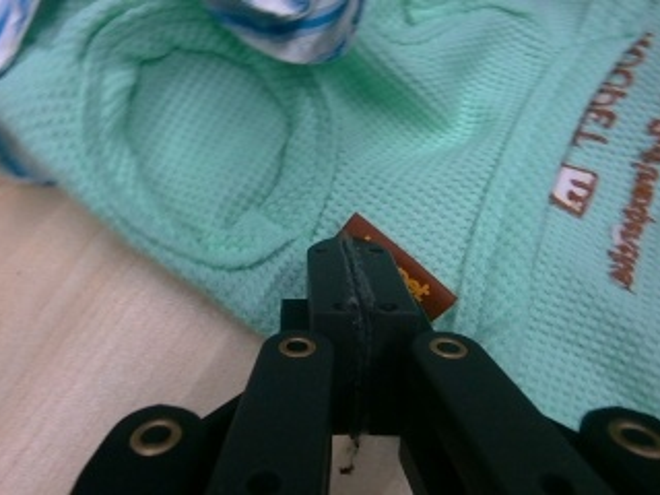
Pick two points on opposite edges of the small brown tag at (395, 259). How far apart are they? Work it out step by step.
Real size ≈ 2.8 cm
Endpoints: (352, 217), (444, 308)
Size in the image = √((444 − 352)² + (308 − 217)²) = 129 px
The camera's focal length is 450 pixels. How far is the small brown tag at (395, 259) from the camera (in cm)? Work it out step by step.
Distance = focal length × real size / size in the image = 450 × 2.8 / 129 = 9.8 cm
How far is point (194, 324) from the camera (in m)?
0.113
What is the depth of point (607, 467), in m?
0.053
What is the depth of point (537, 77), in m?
0.139
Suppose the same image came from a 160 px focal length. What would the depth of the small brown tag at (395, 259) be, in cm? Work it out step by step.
Distance = focal length × real size / size in the image = 160 × 2.8 / 129 = 3.5 cm
